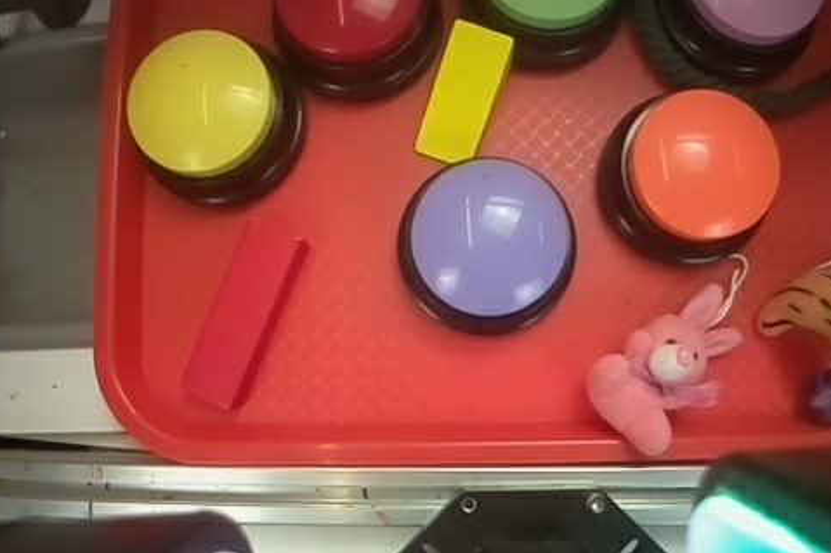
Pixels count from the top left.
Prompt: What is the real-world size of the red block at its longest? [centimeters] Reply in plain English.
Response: Tip to tip, the red block measures about 9.5 cm.

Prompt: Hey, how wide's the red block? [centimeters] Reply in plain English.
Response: The red block measures 3.2 cm across.

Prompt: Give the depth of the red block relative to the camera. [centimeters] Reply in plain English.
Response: The red block has a depth from the camera of 28.2 cm.

